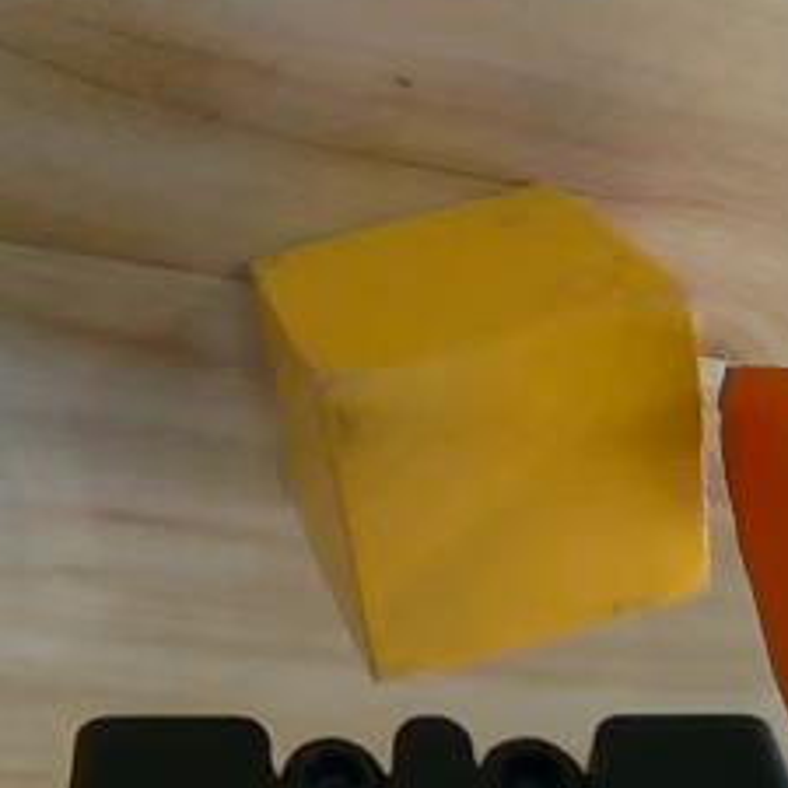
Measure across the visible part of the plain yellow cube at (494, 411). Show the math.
Actual size ≈ 5.2 cm
Endpoints: (443, 210), (551, 634)
Size in pixels = √((551 - 443)² + (634 - 210)²) = 438 px
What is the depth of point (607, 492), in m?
0.14
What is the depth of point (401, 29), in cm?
16.2
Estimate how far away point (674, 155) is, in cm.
17.7
